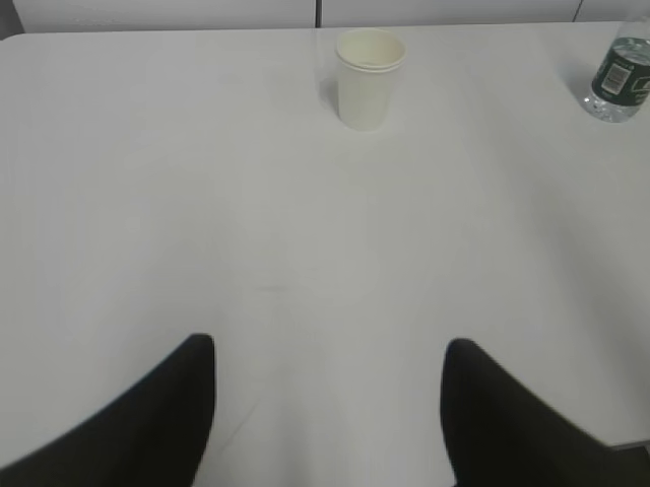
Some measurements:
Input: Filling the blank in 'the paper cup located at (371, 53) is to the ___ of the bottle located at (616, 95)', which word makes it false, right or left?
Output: right
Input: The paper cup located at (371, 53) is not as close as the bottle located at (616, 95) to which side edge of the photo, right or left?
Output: right
